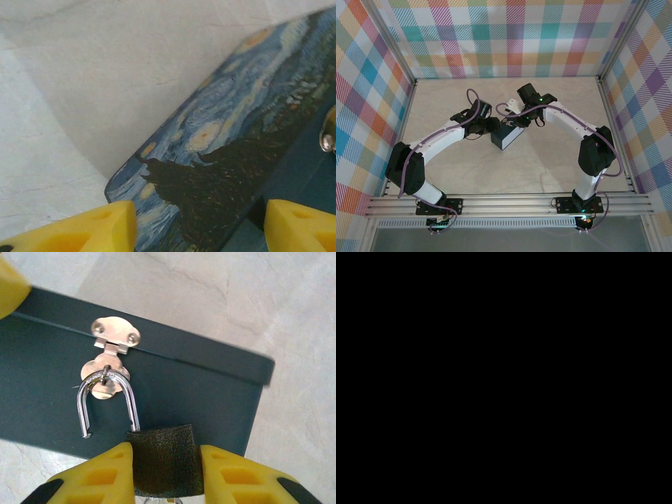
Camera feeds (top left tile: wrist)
[request] What's the straight-line gap from fingertip to the swirl-painted lid located at [217, 144]?
[reply] 4.1 cm
